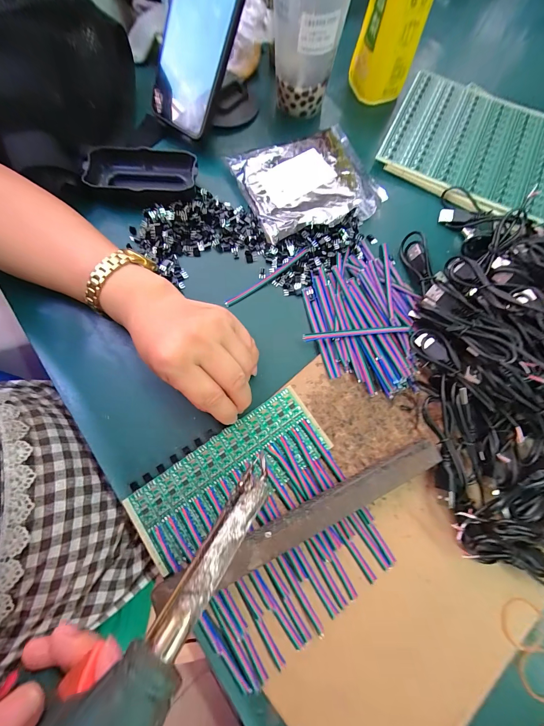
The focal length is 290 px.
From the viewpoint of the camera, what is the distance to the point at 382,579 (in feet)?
0.724

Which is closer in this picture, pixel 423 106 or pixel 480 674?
pixel 480 674

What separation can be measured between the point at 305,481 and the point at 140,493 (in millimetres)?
134

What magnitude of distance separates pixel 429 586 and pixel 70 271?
1.265 ft

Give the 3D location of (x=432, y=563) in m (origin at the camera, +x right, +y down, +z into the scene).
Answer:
(0.126, 0.157, 0.225)

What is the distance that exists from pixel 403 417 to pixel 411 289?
0.129 m

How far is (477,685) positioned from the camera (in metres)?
0.205

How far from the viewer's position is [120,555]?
32.9 cm

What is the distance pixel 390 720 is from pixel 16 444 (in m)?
0.377

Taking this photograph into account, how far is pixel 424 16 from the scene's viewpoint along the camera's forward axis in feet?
0.970

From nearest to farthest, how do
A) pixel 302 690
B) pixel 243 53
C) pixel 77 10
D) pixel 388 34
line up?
pixel 302 690 < pixel 77 10 < pixel 388 34 < pixel 243 53

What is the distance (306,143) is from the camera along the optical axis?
1.035ft

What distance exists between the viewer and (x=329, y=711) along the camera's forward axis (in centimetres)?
19.9

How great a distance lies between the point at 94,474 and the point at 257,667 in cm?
24.3

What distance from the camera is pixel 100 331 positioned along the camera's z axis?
10.96 inches

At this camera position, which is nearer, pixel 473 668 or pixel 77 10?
pixel 473 668

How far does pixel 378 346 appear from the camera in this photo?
0.264 m

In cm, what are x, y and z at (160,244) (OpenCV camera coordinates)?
(-11.4, -12.1, 29.3)

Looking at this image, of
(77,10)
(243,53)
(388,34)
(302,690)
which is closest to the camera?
(302,690)

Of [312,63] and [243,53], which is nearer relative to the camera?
[312,63]

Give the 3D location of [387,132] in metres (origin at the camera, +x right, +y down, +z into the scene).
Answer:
(0.135, -0.270, 0.337)

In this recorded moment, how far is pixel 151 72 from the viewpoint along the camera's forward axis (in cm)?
36.0

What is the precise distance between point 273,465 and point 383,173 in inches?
13.60
